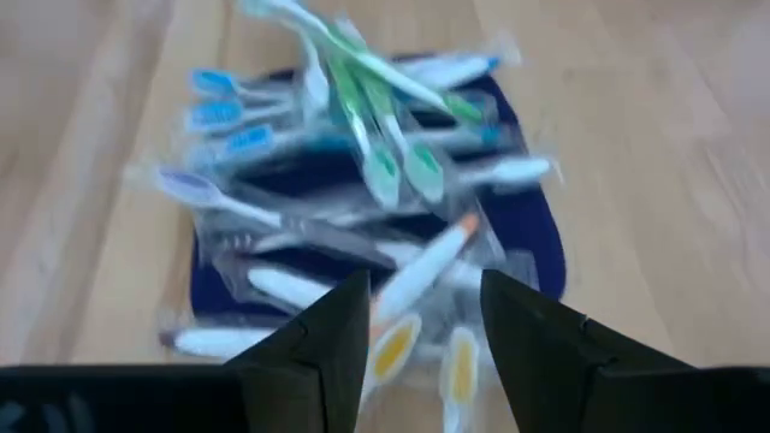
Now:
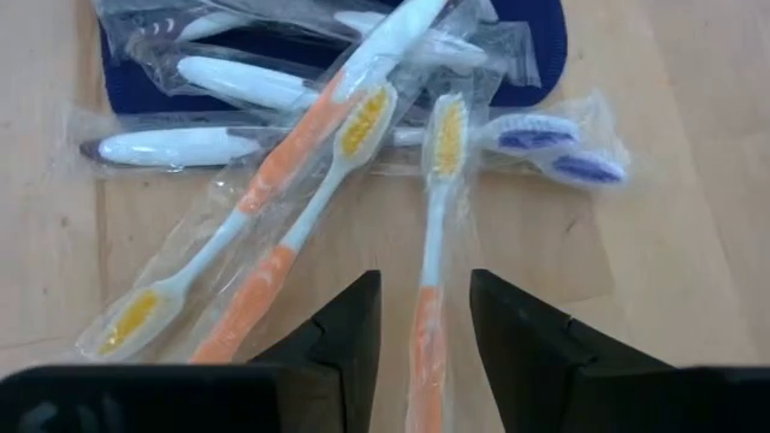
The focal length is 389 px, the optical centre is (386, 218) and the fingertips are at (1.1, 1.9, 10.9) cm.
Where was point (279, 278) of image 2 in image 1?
out of view
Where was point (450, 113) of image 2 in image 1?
[464, 349]
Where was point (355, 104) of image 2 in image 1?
[387, 329]
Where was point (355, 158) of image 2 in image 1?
[384, 378]
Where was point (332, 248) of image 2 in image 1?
out of view
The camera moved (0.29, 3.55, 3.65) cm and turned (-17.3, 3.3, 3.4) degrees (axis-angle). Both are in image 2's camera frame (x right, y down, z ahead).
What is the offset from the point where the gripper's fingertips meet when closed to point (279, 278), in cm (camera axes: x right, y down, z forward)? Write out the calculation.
Match in image 1: out of view, so can't triangulate
Depth by eye ≈ 13.7 cm
Right of the camera = (x - centre x) · depth / focal length = (279 - 386) · 13.7 / 389 = -3.8 cm
Down from the camera = (y - centre y) · depth / focal length = (278 - 218) · 13.7 / 389 = 2.1 cm
Offset = (right, down, depth) - fingertips = (-3.8, 2.1, 13.7) - (1.1, 1.9, 10.9) = (-4.9, 0.2, 2.8) cm
Is that point where the fingertips would close? no
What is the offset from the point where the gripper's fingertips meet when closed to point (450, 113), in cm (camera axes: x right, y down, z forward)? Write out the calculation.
Match in image 1: (464, 349)
Lens distortion: small
Corrected for the turn = (464, 349) rotated by (17.3, -3.3, -3.4) degrees = (441, 222)
Shift in y = 222 - 113 = 109 px
Pixels from centre = 222 - 218 = 4 px
Depth = (focal length · move down - pixels from centre · move ahead) / shift = (389 · 3.55 - 4 · 3.65) / 109 = (1380.95 - 14.6) / 109 = 1366.35 / 109 = 12.5 cm
Right of the camera = (x - centre x) · depth / focal length = (450 - 386) · 12.5 / 389 = 2.1 cm
Down from the camera = (y - centre y) · depth / focal length = (113 - 218) · 12.5 / 389 = -3.4 cm
Offset = (right, down, depth) - fingertips = (2.1, -3.4, 12.5) - (1.1, 1.9, 10.9) = (1.0, -5.3, 1.6) cm
Is that point where the fingertips would close? no
